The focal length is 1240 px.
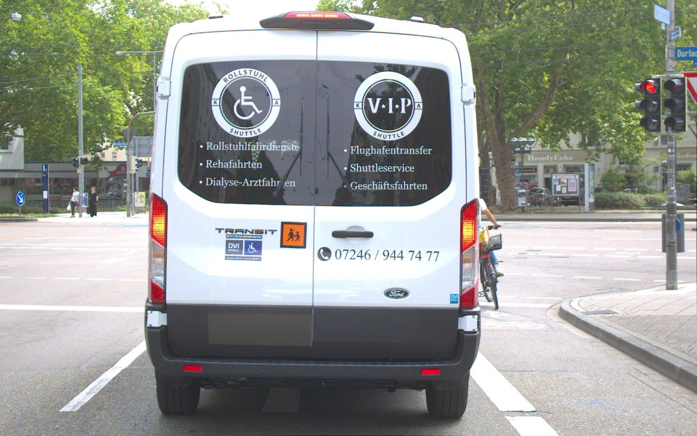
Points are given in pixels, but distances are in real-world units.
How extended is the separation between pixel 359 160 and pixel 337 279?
2.24 feet

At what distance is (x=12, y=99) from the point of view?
79381 mm

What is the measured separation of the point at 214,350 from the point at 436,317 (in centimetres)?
128

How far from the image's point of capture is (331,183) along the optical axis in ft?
23.3

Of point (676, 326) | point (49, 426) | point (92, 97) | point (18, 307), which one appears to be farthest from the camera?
point (92, 97)

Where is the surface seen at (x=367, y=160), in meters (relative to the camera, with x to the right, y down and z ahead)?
(0.12, -0.30, 7.12)

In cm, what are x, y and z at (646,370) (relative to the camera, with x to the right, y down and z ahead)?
(259, 134, 1071)

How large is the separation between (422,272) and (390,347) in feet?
1.51

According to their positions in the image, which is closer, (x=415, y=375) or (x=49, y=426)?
(x=415, y=375)

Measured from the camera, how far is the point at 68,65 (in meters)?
78.0

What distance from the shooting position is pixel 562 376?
10.2 meters

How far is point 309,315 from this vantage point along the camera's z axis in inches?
278

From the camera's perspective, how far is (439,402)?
7549 millimetres

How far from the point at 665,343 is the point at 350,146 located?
5602 mm

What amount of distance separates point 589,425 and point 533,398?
98 cm

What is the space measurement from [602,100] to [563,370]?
200ft

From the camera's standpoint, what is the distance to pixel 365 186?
7.16m

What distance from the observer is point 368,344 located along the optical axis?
706 cm

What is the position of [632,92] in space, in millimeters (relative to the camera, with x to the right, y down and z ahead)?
(16220, -6812, 70548)

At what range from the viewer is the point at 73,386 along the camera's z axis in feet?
31.7

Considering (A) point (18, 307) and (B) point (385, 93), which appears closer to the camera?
(B) point (385, 93)

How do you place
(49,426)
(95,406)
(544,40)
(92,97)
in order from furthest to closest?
(92,97) > (544,40) > (95,406) > (49,426)
